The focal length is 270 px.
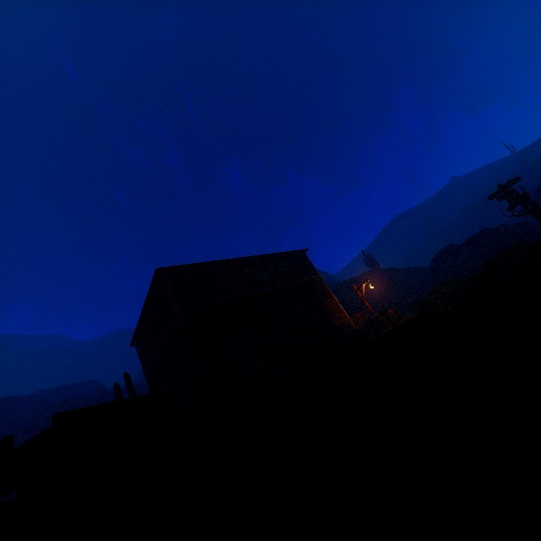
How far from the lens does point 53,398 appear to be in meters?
43.9

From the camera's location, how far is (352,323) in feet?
55.5

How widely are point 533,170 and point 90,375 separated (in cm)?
11184

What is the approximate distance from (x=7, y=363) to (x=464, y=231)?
382 ft

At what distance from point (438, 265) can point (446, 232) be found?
3701 cm

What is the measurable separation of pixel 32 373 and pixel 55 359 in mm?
7696

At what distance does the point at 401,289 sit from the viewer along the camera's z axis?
3297 cm

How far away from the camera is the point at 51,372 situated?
7219 centimetres

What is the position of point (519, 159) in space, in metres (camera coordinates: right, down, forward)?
(53.95, -24.09, 58.62)

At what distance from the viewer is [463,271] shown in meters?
25.2

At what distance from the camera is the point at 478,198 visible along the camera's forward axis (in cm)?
5591

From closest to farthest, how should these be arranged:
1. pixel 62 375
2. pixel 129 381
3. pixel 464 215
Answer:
pixel 129 381 < pixel 464 215 < pixel 62 375

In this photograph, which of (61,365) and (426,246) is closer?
(426,246)

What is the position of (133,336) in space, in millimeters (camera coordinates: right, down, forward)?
(-8422, 4094, 16688)

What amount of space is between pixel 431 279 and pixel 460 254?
4.33 m

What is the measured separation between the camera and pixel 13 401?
128 ft

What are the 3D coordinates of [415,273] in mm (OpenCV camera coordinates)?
(19796, 404, 36938)

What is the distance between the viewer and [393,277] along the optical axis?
35.3 m

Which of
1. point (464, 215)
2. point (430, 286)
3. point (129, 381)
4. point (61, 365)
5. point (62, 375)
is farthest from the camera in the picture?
point (61, 365)

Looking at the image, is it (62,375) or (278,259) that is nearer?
(278,259)

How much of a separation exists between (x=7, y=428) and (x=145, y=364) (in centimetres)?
3085

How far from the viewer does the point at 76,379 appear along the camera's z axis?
7162cm
